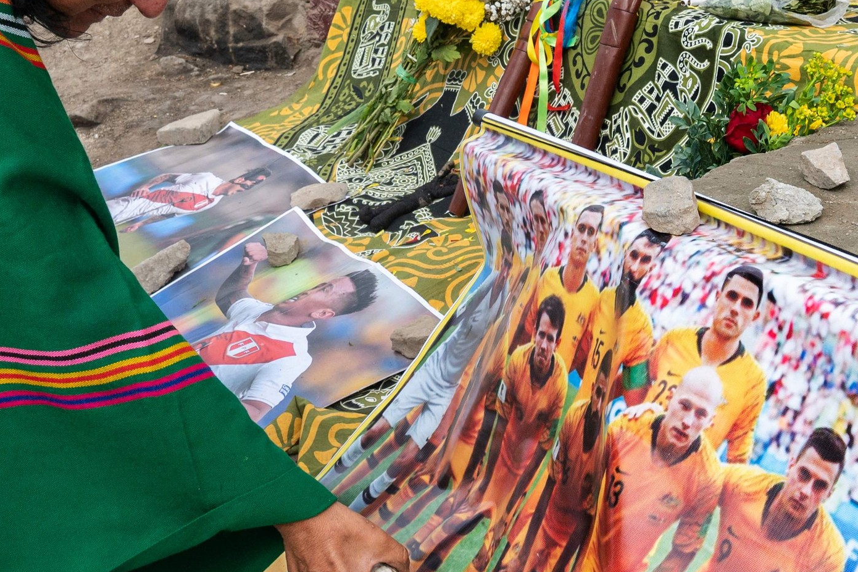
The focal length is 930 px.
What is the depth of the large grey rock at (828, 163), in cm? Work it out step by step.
Endpoints: (817, 148), (831, 189)
True size: about 8.5 cm
Size in the image = sqrt((831 - 817)^2 + (189 - 148)^2) = 43 px
Distance = focal length * true size / size in the image = 930 * 8.5 / 43 = 183.8 cm
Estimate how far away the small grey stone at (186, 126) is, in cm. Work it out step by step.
Endpoints: (157, 140), (223, 121)
True size: about 35.1 cm
Size in the image = sqrt((223 - 157)^2 + (140 - 121)^2) = 69 px
Distance = focal length * true size / size in the image = 930 * 35.1 / 69 = 473.1 cm
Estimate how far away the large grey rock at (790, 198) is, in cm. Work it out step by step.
Endpoints: (750, 193), (819, 216)
True size: about 13.2 cm
Size in the image = sqrt((819 - 750)^2 + (216 - 193)^2) = 73 px
Distance = focal length * true size / size in the image = 930 * 13.2 / 73 = 168.2 cm
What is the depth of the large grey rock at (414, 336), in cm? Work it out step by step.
Endpoints: (428, 312), (400, 354)
True size: about 14.5 cm
Size in the image = sqrt((428 - 400)^2 + (354 - 312)^2) = 50 px
Distance = focal length * true size / size in the image = 930 * 14.5 / 50 = 269.7 cm
